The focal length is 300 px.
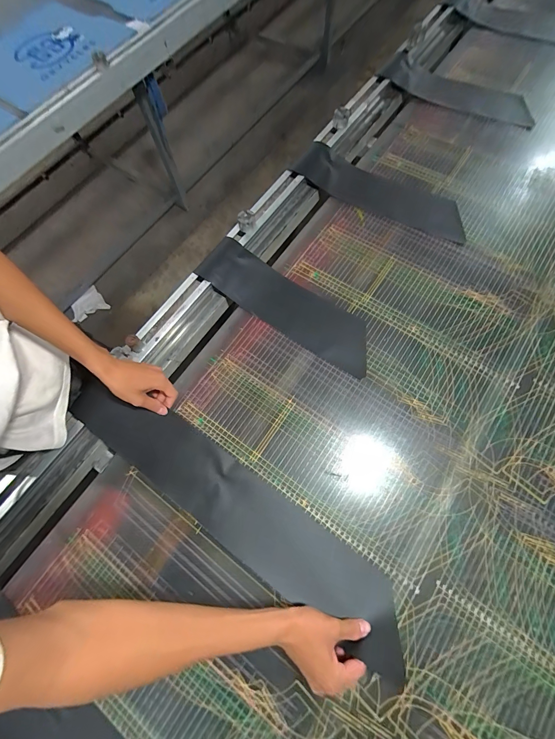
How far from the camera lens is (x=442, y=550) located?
18.70 inches

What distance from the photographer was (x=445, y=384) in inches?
22.37

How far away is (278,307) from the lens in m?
0.63

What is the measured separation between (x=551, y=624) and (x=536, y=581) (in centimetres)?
5.4

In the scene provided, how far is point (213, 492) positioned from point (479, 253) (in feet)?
2.45

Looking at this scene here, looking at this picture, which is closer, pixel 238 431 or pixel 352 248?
pixel 238 431

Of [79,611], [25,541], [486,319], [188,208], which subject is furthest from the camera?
[188,208]

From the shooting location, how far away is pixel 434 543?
480 mm

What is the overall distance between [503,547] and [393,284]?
1.660ft

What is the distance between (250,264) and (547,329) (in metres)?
0.62

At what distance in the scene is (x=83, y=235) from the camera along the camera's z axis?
1.60 m

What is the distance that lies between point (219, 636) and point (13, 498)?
17.06 inches

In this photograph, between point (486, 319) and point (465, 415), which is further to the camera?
point (486, 319)

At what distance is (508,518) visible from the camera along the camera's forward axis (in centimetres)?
48.6

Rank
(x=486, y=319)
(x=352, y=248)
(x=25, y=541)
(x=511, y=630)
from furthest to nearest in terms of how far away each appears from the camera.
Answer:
1. (x=352, y=248)
2. (x=486, y=319)
3. (x=25, y=541)
4. (x=511, y=630)

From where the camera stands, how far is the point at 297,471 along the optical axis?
52.7cm

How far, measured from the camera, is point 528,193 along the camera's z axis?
2.531 ft

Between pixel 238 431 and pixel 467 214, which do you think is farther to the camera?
pixel 467 214

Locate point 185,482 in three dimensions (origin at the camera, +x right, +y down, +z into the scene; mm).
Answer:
(-161, 198, 529)

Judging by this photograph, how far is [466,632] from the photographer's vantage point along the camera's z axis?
438mm

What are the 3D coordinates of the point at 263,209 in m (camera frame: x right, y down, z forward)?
(-0.033, -0.386, 0.727)

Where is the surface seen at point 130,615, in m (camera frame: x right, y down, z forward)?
(-0.157, 0.262, 0.321)

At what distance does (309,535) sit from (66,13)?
1.81 m
